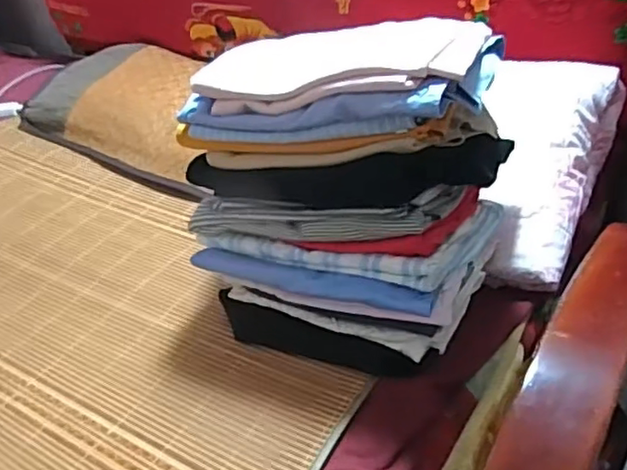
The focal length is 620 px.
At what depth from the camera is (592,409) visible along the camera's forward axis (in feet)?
1.574

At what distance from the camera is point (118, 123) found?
1118 mm

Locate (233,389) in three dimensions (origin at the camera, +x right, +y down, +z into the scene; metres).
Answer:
(-0.088, 0.170, 0.663)

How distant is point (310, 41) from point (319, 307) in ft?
0.948

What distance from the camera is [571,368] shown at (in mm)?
513

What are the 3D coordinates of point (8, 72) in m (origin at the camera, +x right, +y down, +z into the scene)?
(-0.728, -0.380, 1.480)

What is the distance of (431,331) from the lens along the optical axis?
2.026ft

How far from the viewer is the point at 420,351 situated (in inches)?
24.75

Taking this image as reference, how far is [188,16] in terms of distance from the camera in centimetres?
119.9

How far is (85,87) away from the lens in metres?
1.181

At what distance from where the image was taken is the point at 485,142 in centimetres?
65.2

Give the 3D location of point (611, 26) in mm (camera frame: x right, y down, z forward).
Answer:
(393, -272, 838)

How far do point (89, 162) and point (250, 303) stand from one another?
0.542 metres

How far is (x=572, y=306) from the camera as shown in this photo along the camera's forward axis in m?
0.576
